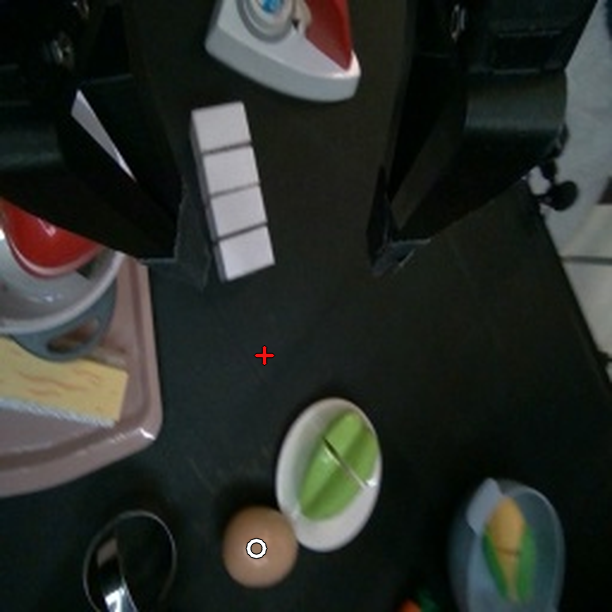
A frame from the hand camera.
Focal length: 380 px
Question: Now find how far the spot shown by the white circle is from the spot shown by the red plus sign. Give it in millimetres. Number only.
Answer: 118

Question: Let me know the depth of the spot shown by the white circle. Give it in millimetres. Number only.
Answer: 302

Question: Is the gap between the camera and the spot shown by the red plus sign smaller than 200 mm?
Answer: no

